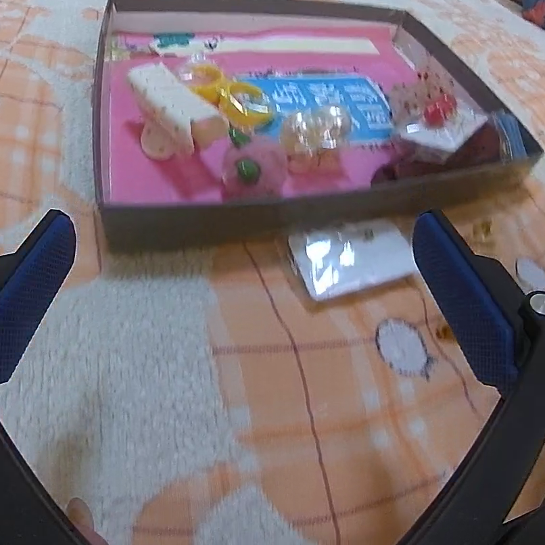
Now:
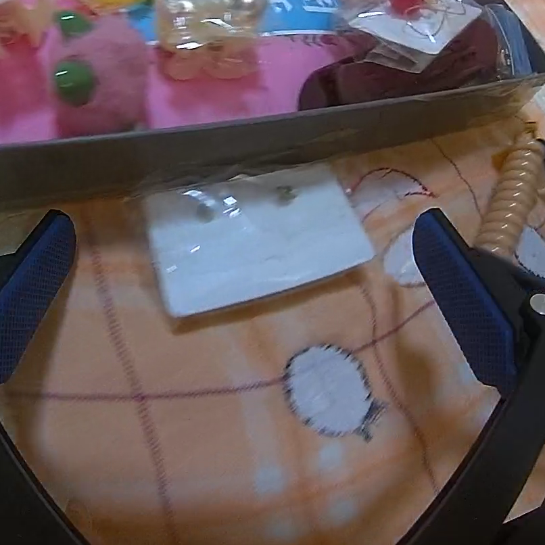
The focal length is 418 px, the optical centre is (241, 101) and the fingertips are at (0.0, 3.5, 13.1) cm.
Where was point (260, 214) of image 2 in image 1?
[355, 246]
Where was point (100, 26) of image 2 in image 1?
[254, 139]
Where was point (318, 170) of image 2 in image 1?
[386, 222]
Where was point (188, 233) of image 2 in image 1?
[317, 256]
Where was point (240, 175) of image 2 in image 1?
[342, 224]
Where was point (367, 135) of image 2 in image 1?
[414, 202]
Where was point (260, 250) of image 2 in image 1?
[356, 266]
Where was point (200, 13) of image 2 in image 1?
[311, 133]
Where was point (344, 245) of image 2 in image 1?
[403, 263]
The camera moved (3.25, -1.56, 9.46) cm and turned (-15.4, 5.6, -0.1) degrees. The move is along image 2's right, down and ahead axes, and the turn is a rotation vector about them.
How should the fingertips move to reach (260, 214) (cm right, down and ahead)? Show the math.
In image 1: (355, 246)
Lens distortion: too large to triangulate
Estimated depth ≈ 12.2 cm
Right of the camera = (x - centre x) * depth / focal length = (260 - 241) * 12.2 / 418 = 0.6 cm
Down from the camera = (y - centre y) * depth / focal length = (214 - 101) * 12.2 / 418 = 3.3 cm
Offset = (right, down, depth) - fingertips = (0.6, 3.3, 12.2) - (0.0, 3.5, 13.1) = (0.6, -0.2, -0.9) cm
If I closed now, would that point be between the fingertips? yes
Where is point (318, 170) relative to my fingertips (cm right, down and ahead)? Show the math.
In image 1: (386, 222)
Lens distortion: too large to triangulate
Estimated depth ≈ 13.6 cm
Right of the camera = (x - centre x) * depth / focal length = (318 - 241) * 13.6 / 418 = 2.5 cm
Down from the camera = (y - centre y) * depth / focal length = (170 - 101) * 13.6 / 418 = 2.2 cm
Offset = (right, down, depth) - fingertips = (2.5, 2.2, 13.6) - (0.0, 3.5, 13.1) = (2.5, -1.3, 0.5) cm
If I closed now, would that point be between the fingertips? maybe
